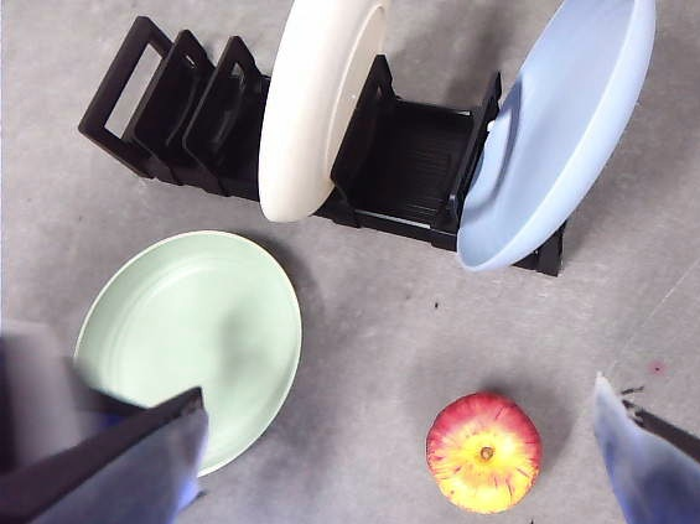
Tell me the along-axis distance from the gripper's tips to the apple seen at [483, 454].
A: 111.3 cm
B: 57.8 cm
C: 30.0 cm
D: 15.6 cm
D
What lateral correction lines the TCP up with the green plate seen at [191, 341]?
A: right 17.7 cm
B: left 17.7 cm
B
what correction lines the end effector up with the apple seen at [483, 454]? horizontal and vertical
A: right 4.6 cm, down 13.2 cm
B: right 4.6 cm, up 13.2 cm
C: left 4.6 cm, down 13.2 cm
D: left 4.6 cm, up 13.2 cm
A
Q: Based on the wrist camera image, which vertical direction must the end effector shift to point directly at the cream-white plate seen at [316, 105]?
A: down
B: up
B
Suppose you drive the end effector forward by 51 cm. Would you still come up short of the rack seen at [149, 100]?
A: Yes
B: No
B
Does the cream-white plate seen at [316, 105] sit on the left-hand side of the gripper in this picture?
A: Yes
B: No
A
Please state the horizontal and vertical adjustment that aligns the gripper's axis with the rack seen at [149, 100].
A: right 21.2 cm, down 5.5 cm
B: right 21.2 cm, up 5.5 cm
C: left 21.2 cm, up 5.5 cm
D: left 21.2 cm, down 5.5 cm
C
